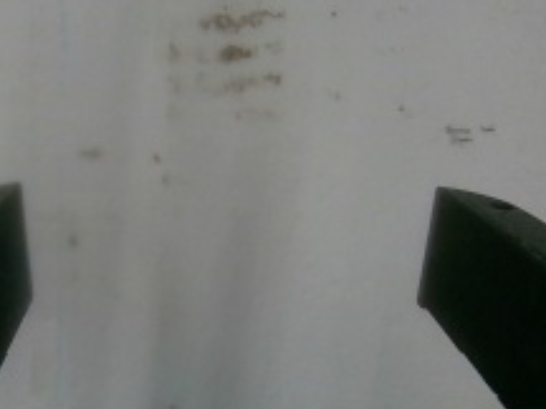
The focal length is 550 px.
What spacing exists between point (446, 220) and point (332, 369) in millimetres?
109

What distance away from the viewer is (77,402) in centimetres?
18.8

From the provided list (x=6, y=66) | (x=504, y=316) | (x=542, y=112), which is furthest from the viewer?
(x=542, y=112)

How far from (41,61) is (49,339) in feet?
0.326

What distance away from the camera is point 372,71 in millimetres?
194

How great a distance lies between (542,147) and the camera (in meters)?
0.202

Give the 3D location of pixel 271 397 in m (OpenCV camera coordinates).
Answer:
(-0.001, 0.068, 0.196)

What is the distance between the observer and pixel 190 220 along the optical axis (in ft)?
0.623

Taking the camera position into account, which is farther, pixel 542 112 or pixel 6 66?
pixel 542 112

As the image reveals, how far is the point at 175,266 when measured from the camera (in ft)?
0.623

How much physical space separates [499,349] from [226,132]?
4.77 inches

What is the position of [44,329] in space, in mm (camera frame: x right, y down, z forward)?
(-82, 45, 186)

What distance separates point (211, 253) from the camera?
0.627 ft

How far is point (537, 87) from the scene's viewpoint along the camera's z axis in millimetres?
201

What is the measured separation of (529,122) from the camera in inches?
7.90

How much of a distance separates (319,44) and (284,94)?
0.068ft

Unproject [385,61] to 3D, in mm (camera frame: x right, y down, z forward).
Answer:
(37, -48, 195)

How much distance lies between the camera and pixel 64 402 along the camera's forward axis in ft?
0.616

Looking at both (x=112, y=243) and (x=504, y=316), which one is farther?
(x=112, y=243)

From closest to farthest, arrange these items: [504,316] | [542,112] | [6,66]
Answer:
[504,316], [6,66], [542,112]

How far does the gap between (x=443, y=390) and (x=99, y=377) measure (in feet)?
0.392

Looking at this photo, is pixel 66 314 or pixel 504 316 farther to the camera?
pixel 66 314

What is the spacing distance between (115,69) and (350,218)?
0.316 feet
